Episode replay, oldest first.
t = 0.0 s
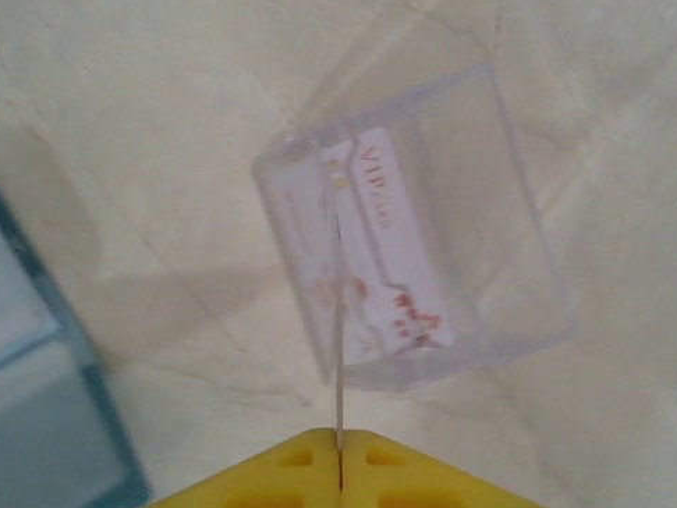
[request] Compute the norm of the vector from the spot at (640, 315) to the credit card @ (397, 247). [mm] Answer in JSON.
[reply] {"answer_mm": 135}
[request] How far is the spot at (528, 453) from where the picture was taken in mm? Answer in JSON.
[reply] {"answer_mm": 260}
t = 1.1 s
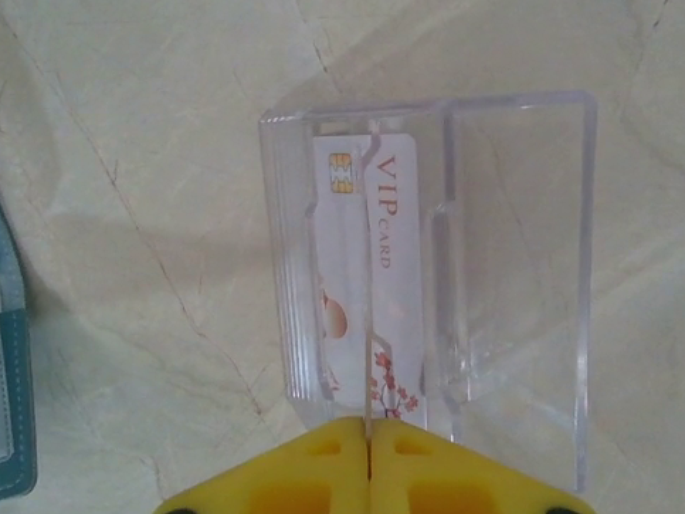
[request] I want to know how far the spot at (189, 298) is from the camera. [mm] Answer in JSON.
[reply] {"answer_mm": 197}
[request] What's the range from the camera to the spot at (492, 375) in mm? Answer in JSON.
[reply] {"answer_mm": 204}
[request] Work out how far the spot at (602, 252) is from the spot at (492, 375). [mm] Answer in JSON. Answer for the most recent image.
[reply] {"answer_mm": 59}
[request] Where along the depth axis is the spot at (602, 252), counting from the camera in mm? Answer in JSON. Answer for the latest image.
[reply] {"answer_mm": 194}
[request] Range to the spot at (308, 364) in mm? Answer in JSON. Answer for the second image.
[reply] {"answer_mm": 203}
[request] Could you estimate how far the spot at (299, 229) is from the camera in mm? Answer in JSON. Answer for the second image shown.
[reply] {"answer_mm": 191}
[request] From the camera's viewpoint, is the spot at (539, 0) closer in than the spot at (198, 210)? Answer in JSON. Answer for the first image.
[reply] {"answer": false}
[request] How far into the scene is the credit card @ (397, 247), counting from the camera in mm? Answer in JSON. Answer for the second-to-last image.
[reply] {"answer_mm": 245}
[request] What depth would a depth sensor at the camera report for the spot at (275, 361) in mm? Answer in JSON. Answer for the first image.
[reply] {"answer_mm": 235}
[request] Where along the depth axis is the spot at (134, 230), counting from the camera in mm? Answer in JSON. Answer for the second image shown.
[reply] {"answer_mm": 192}
